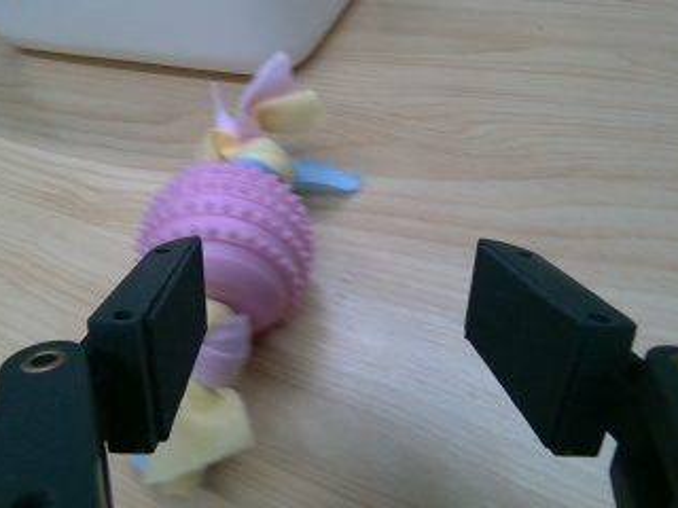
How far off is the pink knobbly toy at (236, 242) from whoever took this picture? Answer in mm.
Approximately 138 millimeters.
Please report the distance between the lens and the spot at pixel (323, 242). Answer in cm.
Approximately 18.6 centimeters.
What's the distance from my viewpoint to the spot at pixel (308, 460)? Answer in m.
Approximately 0.137 meters.
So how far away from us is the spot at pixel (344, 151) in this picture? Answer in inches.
Approximately 8.6 inches.
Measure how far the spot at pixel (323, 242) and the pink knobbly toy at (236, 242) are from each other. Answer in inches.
Approximately 2.1 inches.
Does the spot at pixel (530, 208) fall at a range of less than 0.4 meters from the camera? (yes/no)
Yes.
